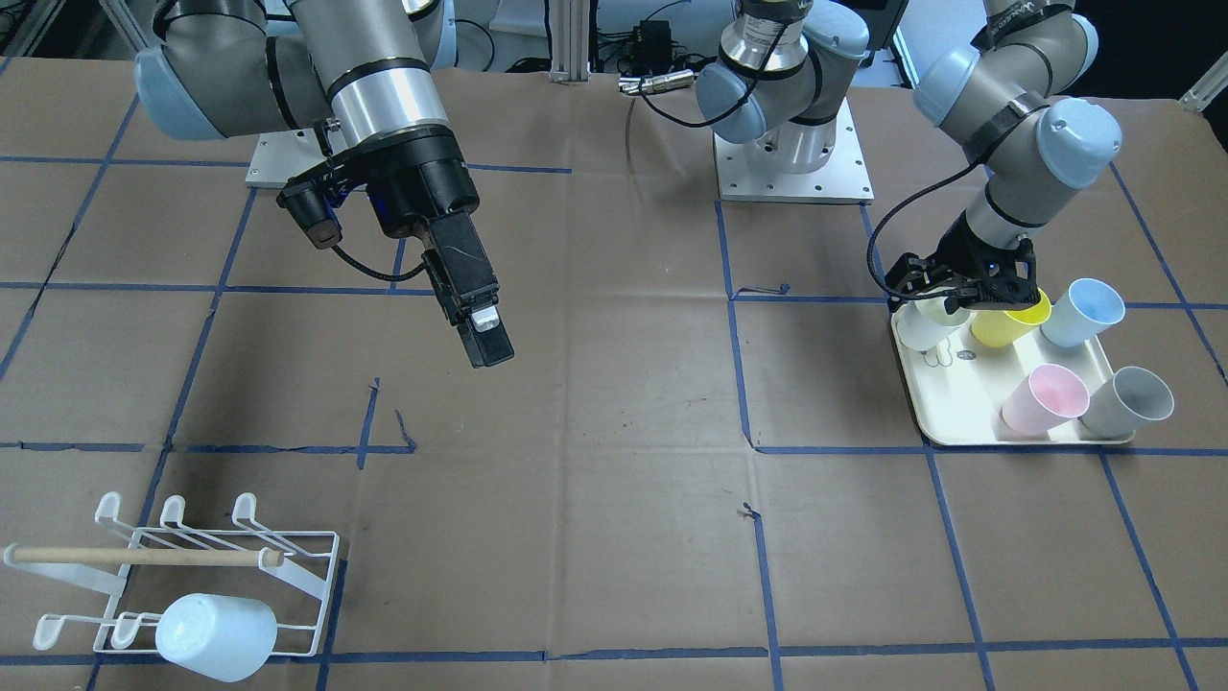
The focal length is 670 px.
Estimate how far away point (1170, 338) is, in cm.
98.6
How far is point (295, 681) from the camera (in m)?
0.708
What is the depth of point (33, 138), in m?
1.077
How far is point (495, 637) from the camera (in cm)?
74.1
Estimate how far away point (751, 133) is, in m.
0.915
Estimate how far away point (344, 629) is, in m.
0.736
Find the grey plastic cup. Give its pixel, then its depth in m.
(1132, 395), 0.881 m
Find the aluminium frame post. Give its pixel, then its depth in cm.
(569, 19), 109.0 cm
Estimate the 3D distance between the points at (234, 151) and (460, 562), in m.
0.786
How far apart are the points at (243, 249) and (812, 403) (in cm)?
84.8
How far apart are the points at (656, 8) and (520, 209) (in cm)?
169.5
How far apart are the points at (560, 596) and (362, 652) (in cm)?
22.1
